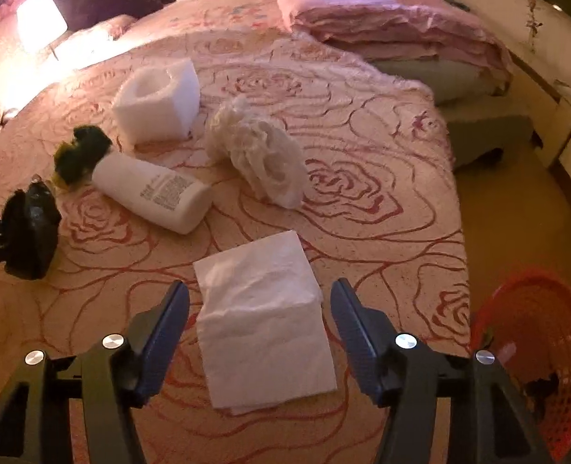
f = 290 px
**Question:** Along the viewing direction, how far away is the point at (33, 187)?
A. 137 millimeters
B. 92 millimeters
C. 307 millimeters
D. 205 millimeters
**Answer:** A. 137 millimeters

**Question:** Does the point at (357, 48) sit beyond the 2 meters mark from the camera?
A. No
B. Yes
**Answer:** A. No

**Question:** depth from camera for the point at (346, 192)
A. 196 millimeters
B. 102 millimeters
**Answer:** A. 196 millimeters

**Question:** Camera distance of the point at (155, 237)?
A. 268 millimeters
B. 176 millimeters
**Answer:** B. 176 millimeters

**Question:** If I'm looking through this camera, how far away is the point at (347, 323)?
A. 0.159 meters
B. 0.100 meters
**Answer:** B. 0.100 meters

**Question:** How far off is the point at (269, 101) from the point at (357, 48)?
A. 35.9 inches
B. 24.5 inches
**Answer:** B. 24.5 inches

